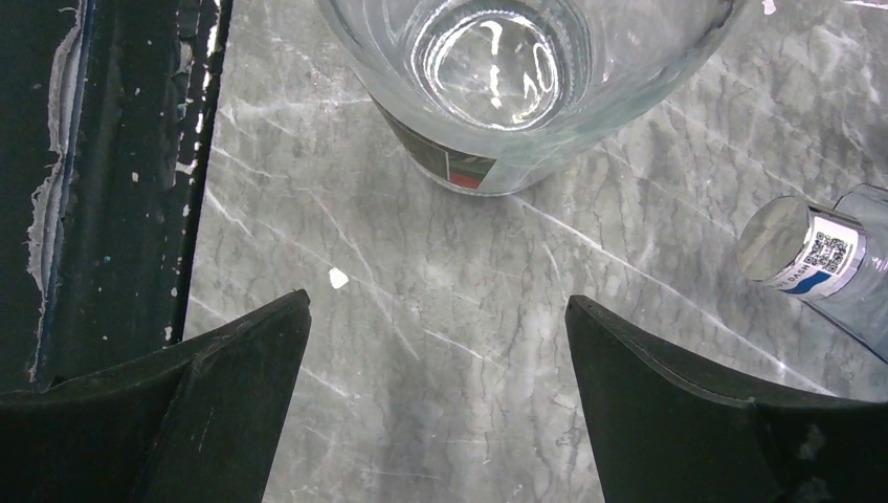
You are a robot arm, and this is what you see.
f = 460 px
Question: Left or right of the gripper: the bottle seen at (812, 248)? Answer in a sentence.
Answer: The lateral correction needed for the bottle seen at (812, 248) is to the right.

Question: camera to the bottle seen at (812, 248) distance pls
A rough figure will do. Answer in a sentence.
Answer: From the viewpoint of this photo, the bottle seen at (812, 248) is 15 cm away.

